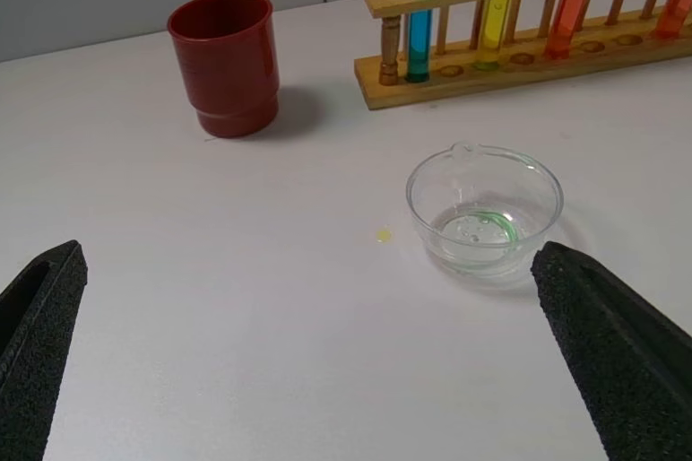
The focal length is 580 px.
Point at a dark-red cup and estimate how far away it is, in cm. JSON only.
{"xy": [229, 94], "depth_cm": 45.2}
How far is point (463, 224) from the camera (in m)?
0.384
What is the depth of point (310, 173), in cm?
44.1
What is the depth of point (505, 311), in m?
0.334
